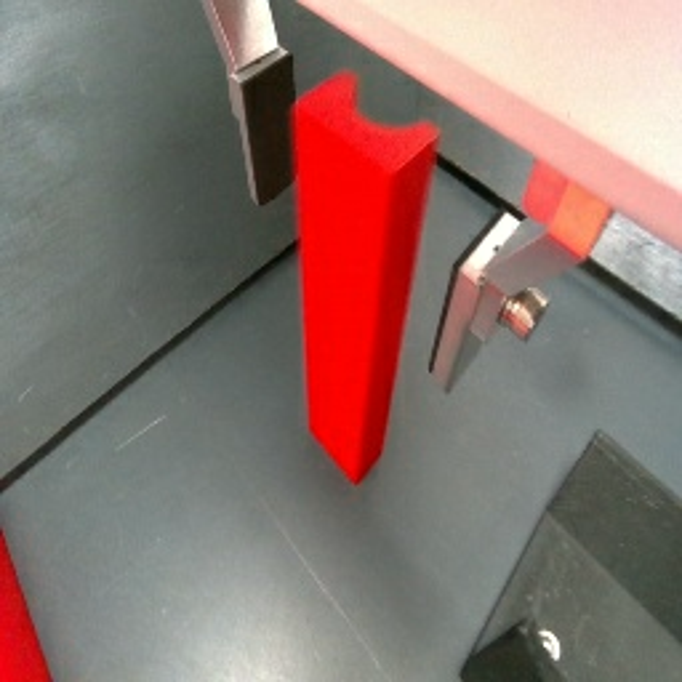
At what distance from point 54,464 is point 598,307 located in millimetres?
353

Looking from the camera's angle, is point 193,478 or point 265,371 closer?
point 193,478

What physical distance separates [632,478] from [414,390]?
113mm

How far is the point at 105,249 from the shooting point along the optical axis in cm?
24.0

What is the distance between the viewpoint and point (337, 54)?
31.9cm

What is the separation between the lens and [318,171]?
127 mm

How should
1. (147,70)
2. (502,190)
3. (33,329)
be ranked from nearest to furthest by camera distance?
1. (33,329)
2. (147,70)
3. (502,190)

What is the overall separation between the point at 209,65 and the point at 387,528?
0.241 m

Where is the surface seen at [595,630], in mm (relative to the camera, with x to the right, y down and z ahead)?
(120, 99, 188)

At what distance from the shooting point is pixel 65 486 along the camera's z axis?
22.5 cm

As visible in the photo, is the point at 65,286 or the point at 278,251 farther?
the point at 278,251

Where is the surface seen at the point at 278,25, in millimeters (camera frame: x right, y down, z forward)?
(-39, -168, 293)

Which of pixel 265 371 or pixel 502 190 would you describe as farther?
pixel 502 190

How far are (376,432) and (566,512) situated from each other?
0.101 meters

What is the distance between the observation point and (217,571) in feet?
0.675

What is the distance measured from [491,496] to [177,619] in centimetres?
16.6

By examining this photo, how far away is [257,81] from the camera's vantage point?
0.433 ft

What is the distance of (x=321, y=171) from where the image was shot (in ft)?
0.415

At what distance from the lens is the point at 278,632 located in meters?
0.193

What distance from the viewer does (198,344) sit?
270mm

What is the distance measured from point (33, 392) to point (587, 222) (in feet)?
0.851

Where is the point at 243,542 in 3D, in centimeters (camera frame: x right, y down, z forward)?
(-4.6, 7.7, 21.2)

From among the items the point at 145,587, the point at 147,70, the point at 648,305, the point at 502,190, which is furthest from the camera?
the point at 502,190
